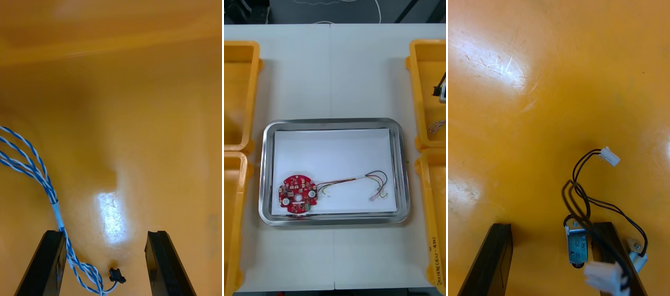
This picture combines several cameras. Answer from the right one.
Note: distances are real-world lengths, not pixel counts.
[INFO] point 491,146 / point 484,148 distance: 0.003 metres.
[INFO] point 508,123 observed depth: 0.086 metres.
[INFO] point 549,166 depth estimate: 0.092 metres.
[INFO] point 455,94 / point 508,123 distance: 0.027 metres.
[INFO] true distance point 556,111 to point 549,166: 0.027 metres.
